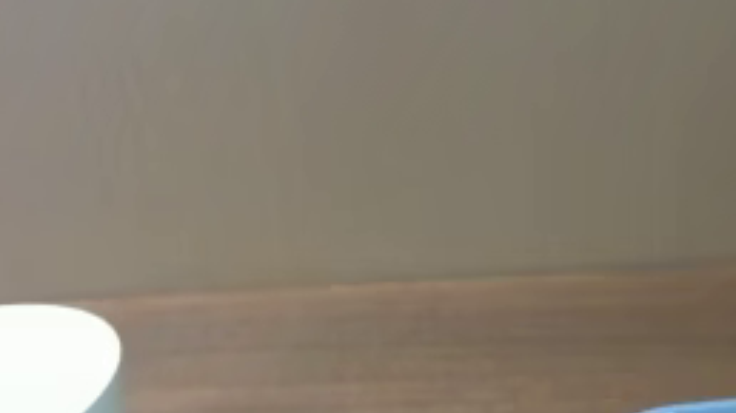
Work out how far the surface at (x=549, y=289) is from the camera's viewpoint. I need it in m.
0.60 m
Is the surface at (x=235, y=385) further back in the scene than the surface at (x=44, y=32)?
no
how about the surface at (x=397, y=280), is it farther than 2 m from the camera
no
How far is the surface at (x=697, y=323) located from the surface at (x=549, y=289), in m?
0.11 m
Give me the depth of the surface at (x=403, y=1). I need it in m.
0.59 m
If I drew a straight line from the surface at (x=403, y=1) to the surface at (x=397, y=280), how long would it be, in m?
0.19 m
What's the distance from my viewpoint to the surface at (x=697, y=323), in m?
0.52 m
